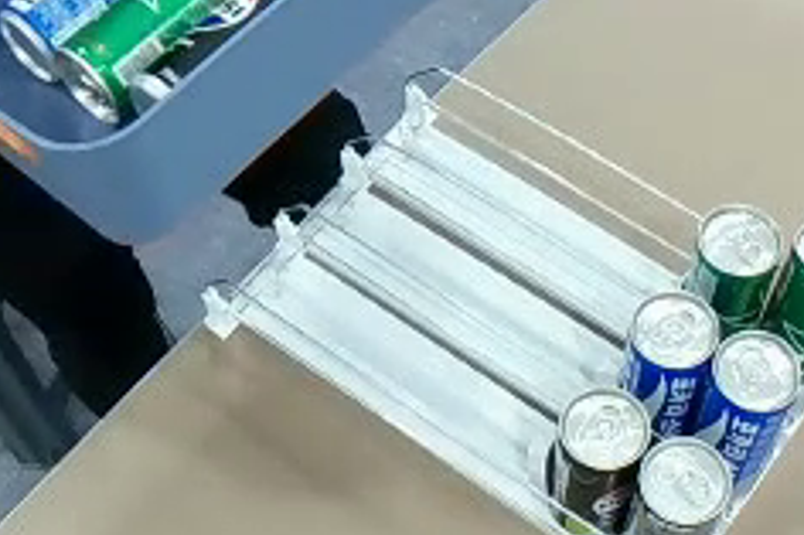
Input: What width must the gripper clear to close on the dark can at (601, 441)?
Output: 1.9 inches
